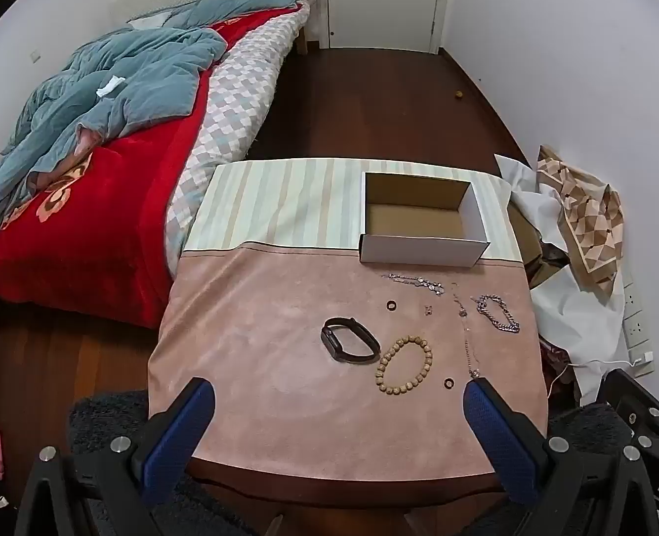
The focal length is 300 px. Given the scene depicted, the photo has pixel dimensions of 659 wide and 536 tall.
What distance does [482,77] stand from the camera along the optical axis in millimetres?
1382

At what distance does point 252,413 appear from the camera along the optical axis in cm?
34.4

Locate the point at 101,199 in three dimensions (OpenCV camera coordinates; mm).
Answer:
(-459, -149, 472)

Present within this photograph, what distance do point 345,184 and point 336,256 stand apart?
15.0 cm

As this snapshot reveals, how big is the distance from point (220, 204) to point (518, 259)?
53.3cm

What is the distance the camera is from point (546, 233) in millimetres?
761

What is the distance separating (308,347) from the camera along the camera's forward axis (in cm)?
38.7

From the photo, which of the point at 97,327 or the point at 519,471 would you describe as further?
the point at 97,327

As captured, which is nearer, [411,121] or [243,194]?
[243,194]

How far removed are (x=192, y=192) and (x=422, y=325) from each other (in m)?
0.45

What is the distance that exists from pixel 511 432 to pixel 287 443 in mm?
324

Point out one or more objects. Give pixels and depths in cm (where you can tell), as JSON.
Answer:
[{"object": "red blanket", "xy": [78, 223]}, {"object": "thin necklace", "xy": [466, 332]}, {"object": "chunky silver chain bracelet", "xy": [498, 313]}, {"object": "black wristband", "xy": [350, 347], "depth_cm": 38.6}, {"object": "pink cloth", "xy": [286, 351], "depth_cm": 38.5}, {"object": "wooden bead bracelet", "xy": [404, 364]}]

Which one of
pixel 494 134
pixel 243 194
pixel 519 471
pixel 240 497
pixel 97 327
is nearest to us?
pixel 519 471

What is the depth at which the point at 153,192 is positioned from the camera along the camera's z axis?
469 millimetres

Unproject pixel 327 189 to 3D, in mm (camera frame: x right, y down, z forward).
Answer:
(-4, -136, 515)

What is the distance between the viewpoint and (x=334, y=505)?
0.28 m

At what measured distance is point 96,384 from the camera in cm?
76.0

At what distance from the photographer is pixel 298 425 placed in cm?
33.6
